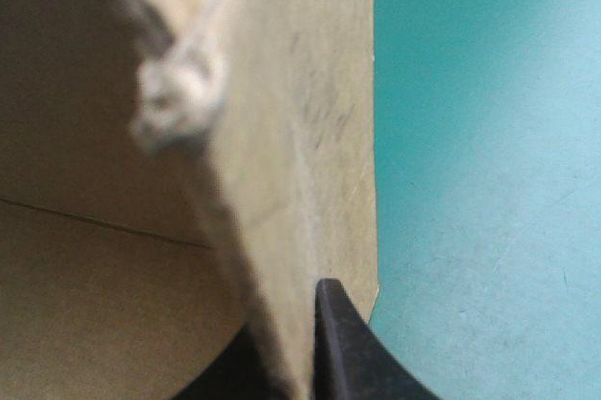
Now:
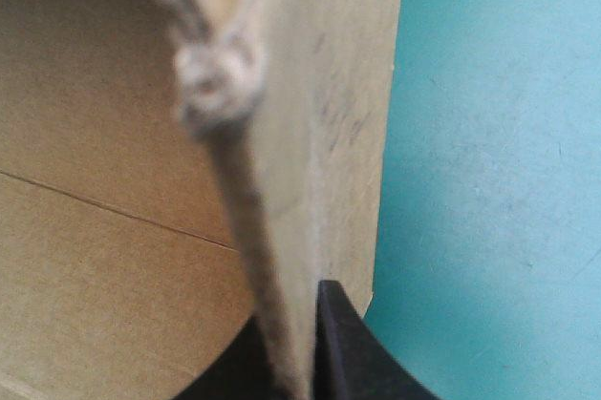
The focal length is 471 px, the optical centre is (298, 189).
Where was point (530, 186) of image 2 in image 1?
[526, 299]
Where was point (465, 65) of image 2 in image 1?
[447, 155]
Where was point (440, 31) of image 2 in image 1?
[420, 121]
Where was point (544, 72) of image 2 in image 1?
[536, 171]
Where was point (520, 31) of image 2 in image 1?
[507, 129]
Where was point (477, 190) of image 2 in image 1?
[458, 297]
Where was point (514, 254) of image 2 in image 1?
[507, 389]
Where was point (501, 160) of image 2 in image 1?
[488, 263]
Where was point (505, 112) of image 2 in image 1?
[493, 209]
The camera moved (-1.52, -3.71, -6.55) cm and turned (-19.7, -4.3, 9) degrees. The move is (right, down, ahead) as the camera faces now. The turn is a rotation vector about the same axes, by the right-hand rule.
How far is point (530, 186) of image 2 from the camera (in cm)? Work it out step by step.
Match in image 1: (526, 299)
Lens distortion: small
Corrected for the turn = (526, 299) rotated by (19.7, 4.3, -9) degrees = (572, 95)
Disparity in y = 95 − 186 = -91 px
Pixels from centre = 95 − 189 = -94 px
Depth = (focal length × move down − pixels from centre × move ahead) ÷ disparity = (471 × (-3.71) − (-94) × (-6.55)) ÷ (-91) = (-1747.41 − 615.7) ÷ (-91) = -2363.11 ÷ (-91) = 26.0 cm
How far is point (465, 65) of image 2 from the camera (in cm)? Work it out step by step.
Match in image 1: (447, 155)
Lens distortion: small
Corrected for the turn = (447, 155) rotated by (19.7, 4.3, -9) degrees = (483, -52)
Disparity in y = -52 − 65 = -117 px
Pixels from centre = -52 − 189 = -241 px
Depth = (focal length × move down − pixels from centre × move ahead) ÷ disparity = (471 × (-3.71) − (-241) × (-6.55)) ÷ (-117) = (-1747.41 − 1578.55) ÷ (-117) = -3325.96 ÷ (-117) = 28.4 cm
